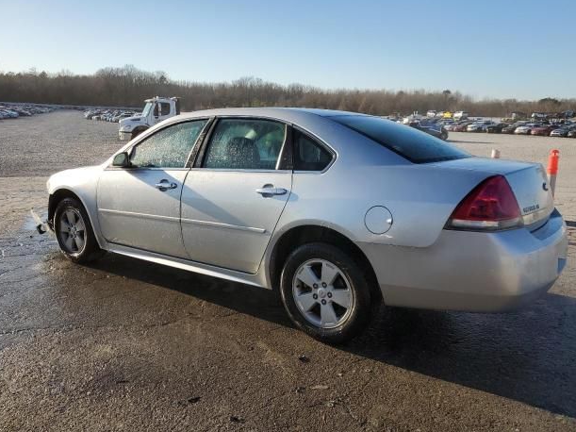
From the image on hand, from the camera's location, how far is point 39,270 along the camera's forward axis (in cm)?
501

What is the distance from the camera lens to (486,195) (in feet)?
9.43

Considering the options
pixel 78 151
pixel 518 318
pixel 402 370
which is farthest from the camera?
pixel 78 151

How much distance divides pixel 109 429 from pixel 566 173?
17.6 meters

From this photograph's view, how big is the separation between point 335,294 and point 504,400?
3.73ft

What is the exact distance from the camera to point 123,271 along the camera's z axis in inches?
198

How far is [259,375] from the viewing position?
9.86 feet

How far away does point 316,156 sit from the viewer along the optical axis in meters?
3.46

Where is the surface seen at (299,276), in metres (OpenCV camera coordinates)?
(0.08, 0.41, 3.45)

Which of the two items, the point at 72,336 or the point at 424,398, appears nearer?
the point at 424,398

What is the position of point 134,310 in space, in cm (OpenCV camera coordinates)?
(-120, 74, 400)

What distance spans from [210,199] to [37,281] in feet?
6.63

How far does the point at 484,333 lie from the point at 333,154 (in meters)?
1.69

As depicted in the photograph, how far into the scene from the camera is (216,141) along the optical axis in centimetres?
406

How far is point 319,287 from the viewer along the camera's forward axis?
338cm

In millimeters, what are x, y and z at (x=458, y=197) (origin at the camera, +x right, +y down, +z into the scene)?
(959, -104, 2874)

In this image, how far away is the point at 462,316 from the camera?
399 centimetres

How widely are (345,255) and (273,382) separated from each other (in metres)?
0.88

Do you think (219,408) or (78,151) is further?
(78,151)

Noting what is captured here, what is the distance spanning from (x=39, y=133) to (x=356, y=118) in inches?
1477

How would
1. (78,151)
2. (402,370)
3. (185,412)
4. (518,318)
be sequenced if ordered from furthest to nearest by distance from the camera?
(78,151)
(518,318)
(402,370)
(185,412)

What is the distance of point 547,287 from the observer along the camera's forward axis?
3085mm

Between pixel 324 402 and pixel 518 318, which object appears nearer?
pixel 324 402
